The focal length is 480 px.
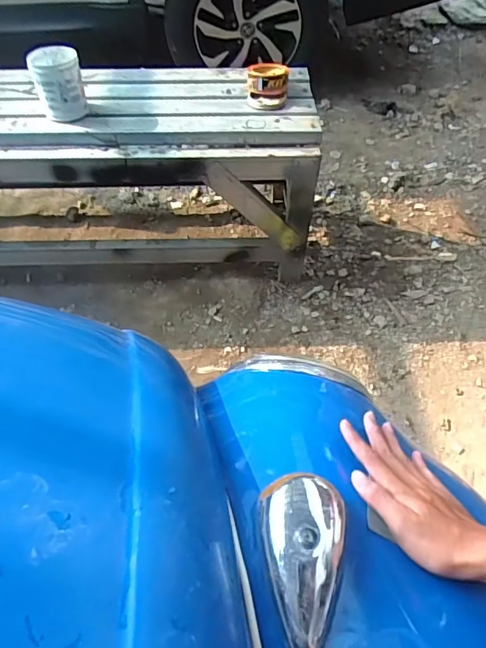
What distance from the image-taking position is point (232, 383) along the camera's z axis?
0.662 metres

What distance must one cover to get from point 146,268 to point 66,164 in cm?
46.5

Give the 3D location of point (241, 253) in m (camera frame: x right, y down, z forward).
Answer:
(-0.006, -0.211, 1.434)

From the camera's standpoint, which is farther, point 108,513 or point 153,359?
point 153,359

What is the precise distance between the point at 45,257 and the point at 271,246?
66.1cm

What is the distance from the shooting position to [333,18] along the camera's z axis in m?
2.385

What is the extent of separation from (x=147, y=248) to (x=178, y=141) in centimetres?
35.5

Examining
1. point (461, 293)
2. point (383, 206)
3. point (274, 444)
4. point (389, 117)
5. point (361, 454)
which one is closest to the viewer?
point (361, 454)

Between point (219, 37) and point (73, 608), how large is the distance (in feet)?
6.683

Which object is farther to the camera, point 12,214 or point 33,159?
point 12,214

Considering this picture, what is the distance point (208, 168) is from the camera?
1170mm

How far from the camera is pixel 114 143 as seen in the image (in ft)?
3.762

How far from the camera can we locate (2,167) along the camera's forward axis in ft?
3.711

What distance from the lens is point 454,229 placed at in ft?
5.583

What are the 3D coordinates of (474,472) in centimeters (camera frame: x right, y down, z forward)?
(56.8, 36.5, 116.8)

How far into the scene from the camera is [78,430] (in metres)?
0.389

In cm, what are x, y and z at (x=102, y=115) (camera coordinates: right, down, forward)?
(-34.6, -51.2, 117.0)

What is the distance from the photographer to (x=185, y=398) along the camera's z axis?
55.7 centimetres

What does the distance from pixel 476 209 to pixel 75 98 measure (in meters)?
1.424

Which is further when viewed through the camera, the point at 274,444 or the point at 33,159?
the point at 33,159

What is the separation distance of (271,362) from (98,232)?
46.01 inches

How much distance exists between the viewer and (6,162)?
3.674ft

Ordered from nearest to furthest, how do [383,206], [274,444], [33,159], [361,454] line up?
[361,454], [274,444], [33,159], [383,206]
